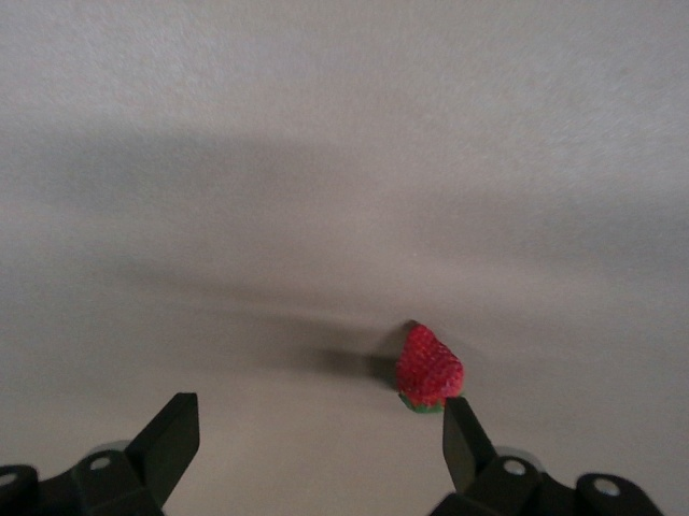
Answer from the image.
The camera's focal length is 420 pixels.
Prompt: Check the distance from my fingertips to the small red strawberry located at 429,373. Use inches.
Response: 2.0 in

